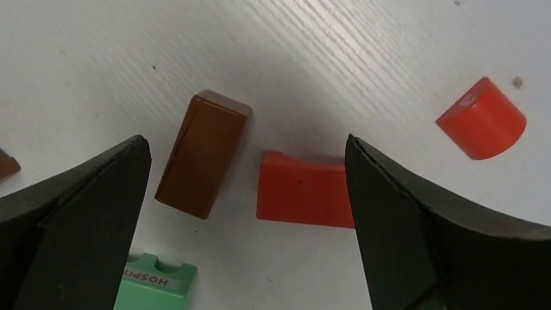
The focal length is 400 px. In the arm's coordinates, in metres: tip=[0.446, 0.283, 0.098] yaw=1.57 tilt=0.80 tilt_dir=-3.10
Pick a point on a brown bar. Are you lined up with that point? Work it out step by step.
Brown bar: at (214, 122)
Going straight down, the gripper lands at: (258, 118)
Offset right in the picture: about -0.020 m
Offset up in the picture: about 0.001 m
Picture right, in the arm's axes = (cos(yaw), sin(yaw)) = (cos(1.57), sin(1.57)) = (0.001, 1.000)
Picture up, in the arm's axes = (-sin(yaw), cos(yaw)) = (-1.000, 0.001)
Move = offset right * picture right + offset up * picture up = -0.020 * (0.001, 1.000) + 0.001 * (-1.000, 0.001) = (-0.001, -0.020) m
New position = tip + move = (0.446, 0.283) + (-0.001, -0.020) = (0.445, 0.263) m
Length of the move = sqrt((-0.001)^2 + (-0.020)^2) = 0.02002 m
Lined up (within 0.02 m)? 0.02002 >= 0.02, so no
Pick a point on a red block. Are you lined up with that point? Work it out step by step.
Red block: at (300, 192)
Going straight down, the gripper lands at: (258, 118)
Offset right in the picture: about 0.023 m
Offset up in the picture: about -0.034 m
Picture right, in the arm's axes = (cos(yaw), sin(yaw)) = (cos(1.57), sin(1.57)) = (0.001, 1.000)
Picture up, in the arm's axes = (-sin(yaw), cos(yaw)) = (-1.000, 0.001)
Move = offset right * picture right + offset up * picture up = 0.023 * (0.001, 1.000) + (-0.034) * (-1.000, 0.001) = (0.034, 0.023) m
New position = tip + move = (0.446, 0.283) + (0.034, 0.023) = (0.480, 0.306) m
Length of the move = sqrt(0.034^2 + 0.023^2) = 0.041 m
Lined up (within 0.02 m)? 0.041 >= 0.02, so no
